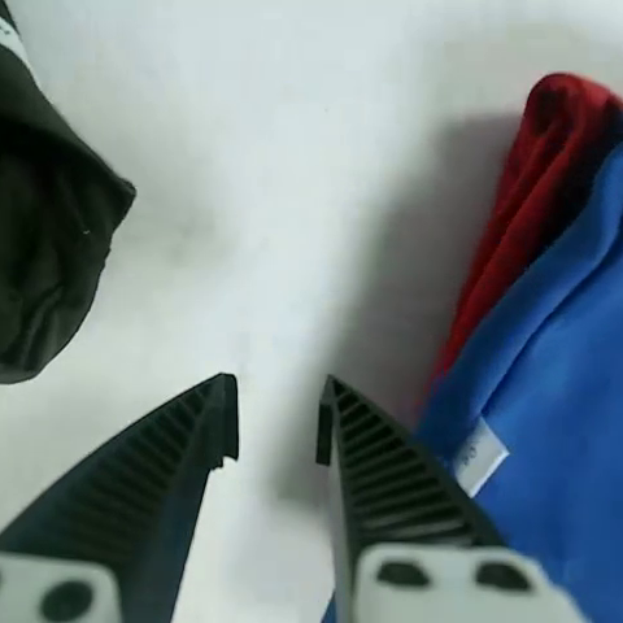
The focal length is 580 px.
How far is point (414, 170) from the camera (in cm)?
16.9
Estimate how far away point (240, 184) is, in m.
0.166
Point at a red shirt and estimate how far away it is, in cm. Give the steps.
Location: (517, 221)
Endpoints: (450, 326), (591, 81)
Apparent size = √((591 − 450)² + (326 − 81)²) = 283 px
Physical size ≈ 7.2 cm
Depth = focal length × physical size ÷ apparent size = 580 × 7.2 ÷ 283 = 14.8 cm
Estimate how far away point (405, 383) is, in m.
0.176
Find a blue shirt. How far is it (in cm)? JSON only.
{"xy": [582, 365], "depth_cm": 13.3}
